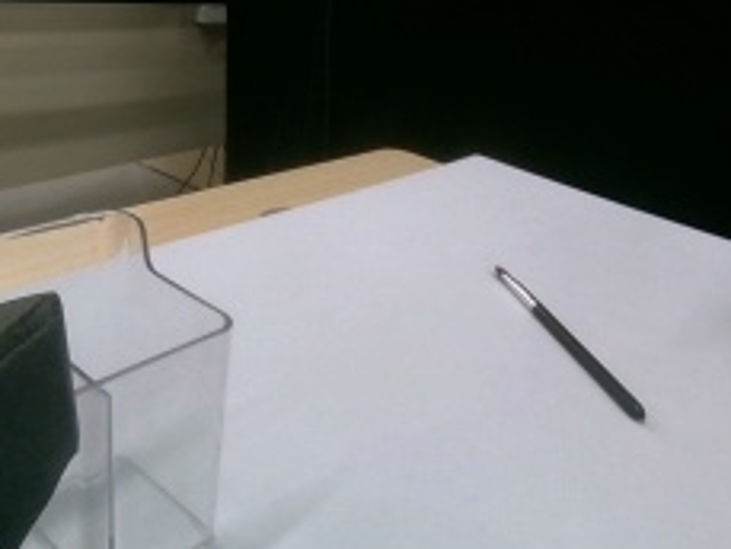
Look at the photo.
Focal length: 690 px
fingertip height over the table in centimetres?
roughly 13.6 centimetres
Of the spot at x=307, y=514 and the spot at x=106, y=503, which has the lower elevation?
the spot at x=307, y=514
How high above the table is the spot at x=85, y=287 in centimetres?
roughly 8.3 centimetres
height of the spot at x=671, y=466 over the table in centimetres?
roughly 0.0 centimetres
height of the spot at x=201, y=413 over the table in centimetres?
roughly 6.1 centimetres
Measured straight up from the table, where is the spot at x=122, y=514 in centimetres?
roughly 4.0 centimetres
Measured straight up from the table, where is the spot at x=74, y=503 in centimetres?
roughly 5.3 centimetres
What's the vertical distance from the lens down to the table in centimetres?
roughly 19.1 centimetres
